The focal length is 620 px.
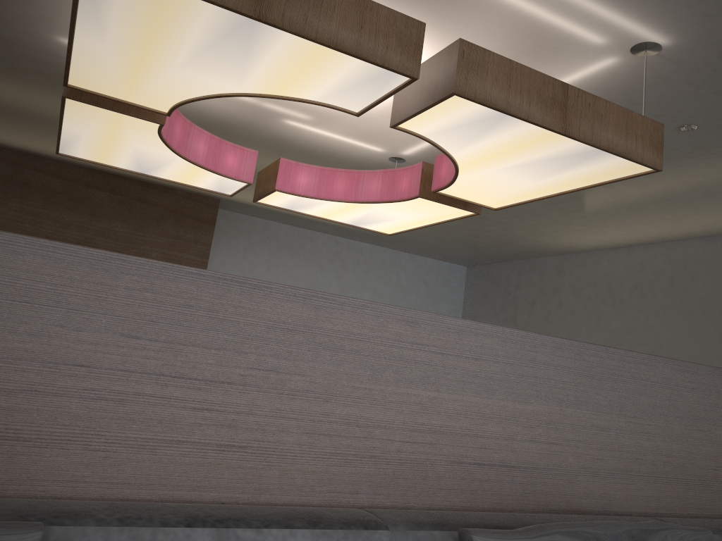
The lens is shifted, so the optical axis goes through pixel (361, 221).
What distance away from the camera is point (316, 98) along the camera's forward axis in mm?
2534

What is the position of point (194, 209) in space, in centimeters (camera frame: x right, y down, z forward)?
(-186, -13, 700)

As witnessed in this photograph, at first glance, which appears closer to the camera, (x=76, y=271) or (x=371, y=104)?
(x=76, y=271)

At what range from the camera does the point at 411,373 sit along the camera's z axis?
1.27 meters

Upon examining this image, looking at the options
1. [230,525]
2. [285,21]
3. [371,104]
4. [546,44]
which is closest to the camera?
[230,525]

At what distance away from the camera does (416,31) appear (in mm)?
2250

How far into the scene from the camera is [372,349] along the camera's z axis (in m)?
1.24

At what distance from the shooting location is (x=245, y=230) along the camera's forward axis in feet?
25.4

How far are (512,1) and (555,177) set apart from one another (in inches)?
34.8

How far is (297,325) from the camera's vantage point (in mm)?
1176

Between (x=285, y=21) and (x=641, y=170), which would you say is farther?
(x=641, y=170)

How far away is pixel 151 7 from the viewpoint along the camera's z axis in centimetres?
201

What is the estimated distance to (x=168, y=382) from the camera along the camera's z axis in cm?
106

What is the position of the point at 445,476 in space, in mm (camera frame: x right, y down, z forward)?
(173, 523, 1276)

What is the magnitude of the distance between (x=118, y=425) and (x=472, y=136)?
6.66 feet

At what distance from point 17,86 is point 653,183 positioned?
187 inches

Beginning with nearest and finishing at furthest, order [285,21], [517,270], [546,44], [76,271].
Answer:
[76,271], [285,21], [546,44], [517,270]

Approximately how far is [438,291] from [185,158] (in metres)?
5.91

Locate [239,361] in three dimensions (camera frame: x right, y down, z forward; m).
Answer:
(-0.22, 0.25, 1.12)

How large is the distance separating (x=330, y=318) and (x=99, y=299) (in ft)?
1.37

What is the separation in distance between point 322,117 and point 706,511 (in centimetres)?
328

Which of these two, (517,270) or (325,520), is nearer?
(325,520)

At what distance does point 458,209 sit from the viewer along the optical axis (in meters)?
3.90
